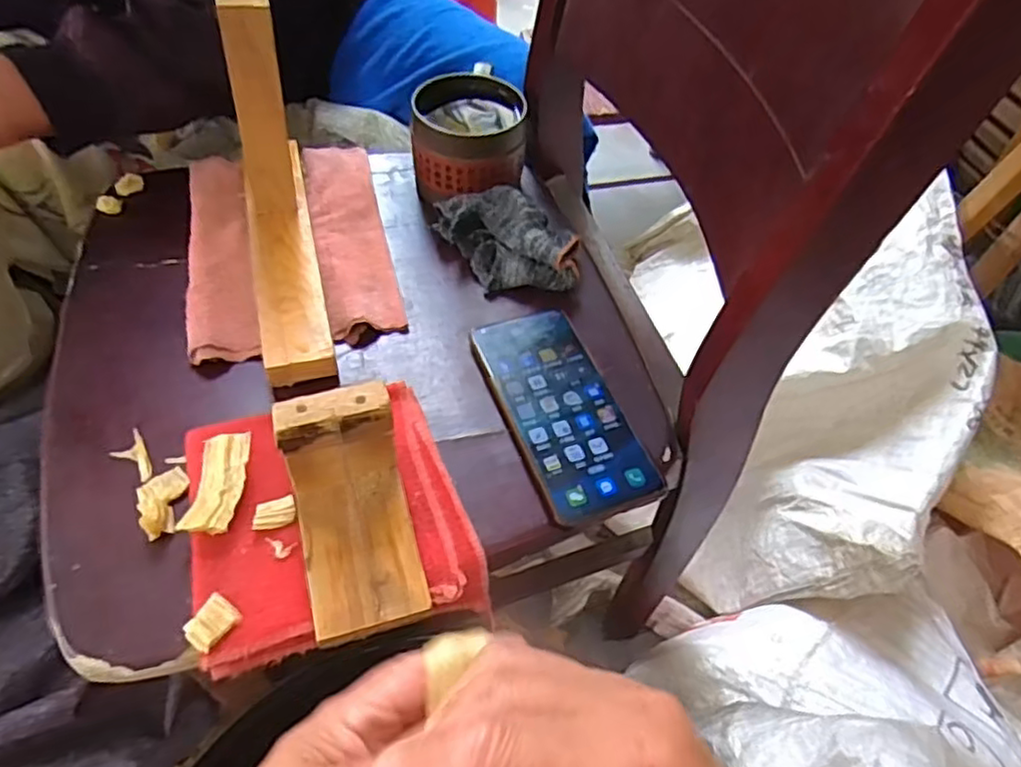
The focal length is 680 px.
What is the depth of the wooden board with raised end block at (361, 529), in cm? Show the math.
Opposite edges: (327, 390), (376, 630)
Real span across the view ≈ 13.0 cm
Span in the image = sqrt((376 - 327)^2 + (630 - 390)^2) = 245 px
Distance from the camera = focal length * real span / span in the image = 680 * 13.0 / 245 = 36.1 cm
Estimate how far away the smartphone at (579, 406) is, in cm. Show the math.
Opposite edges: (521, 316), (617, 513)
Real span across the view ≈ 14.8 cm
Span in the image = sqrt((617 - 521)^2 + (513 - 316)^2) = 219 px
Distance from the camera = focal length * real span / span in the image = 680 * 14.8 / 219 = 46.0 cm
